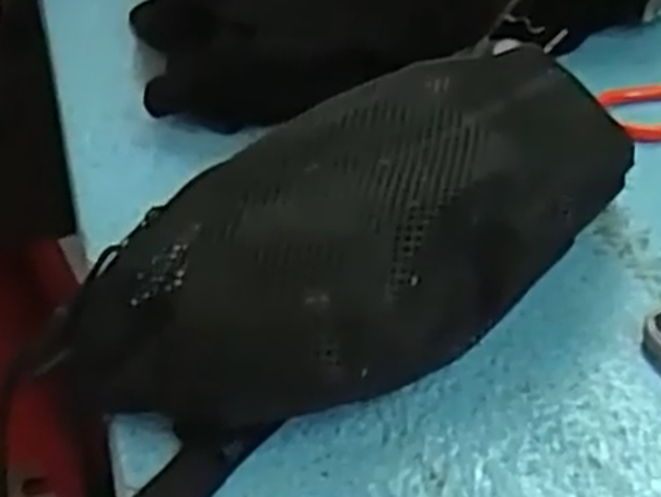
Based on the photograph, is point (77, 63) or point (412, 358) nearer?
point (412, 358)

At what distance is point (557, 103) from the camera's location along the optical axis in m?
0.464

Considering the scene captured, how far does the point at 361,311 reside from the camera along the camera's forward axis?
0.366 metres

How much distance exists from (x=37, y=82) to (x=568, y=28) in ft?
1.431

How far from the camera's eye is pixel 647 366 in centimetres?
40.8

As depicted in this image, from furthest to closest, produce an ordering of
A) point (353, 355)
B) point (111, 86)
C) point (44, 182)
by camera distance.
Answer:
1. point (44, 182)
2. point (111, 86)
3. point (353, 355)

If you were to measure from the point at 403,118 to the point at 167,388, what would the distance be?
13.9cm

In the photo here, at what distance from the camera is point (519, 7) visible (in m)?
0.555

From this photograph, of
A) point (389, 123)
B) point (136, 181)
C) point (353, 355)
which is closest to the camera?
point (353, 355)

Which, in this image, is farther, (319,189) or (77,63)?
(77,63)

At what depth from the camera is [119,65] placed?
24.70 inches

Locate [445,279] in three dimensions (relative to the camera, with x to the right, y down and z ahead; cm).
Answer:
(4.3, 1.2, 36.9)

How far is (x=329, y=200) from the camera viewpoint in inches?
15.30

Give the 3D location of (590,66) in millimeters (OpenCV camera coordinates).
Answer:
(153, -107, 564)

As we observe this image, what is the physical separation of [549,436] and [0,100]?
1.893 feet

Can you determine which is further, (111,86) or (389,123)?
(111,86)

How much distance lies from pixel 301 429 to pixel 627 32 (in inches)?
13.57

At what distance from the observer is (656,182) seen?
49.0 centimetres

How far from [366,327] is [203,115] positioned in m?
0.234

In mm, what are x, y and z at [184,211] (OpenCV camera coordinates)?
(-57, -15, 395)

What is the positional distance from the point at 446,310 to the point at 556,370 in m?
0.072

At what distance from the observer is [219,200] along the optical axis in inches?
15.59

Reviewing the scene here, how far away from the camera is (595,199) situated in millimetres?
397
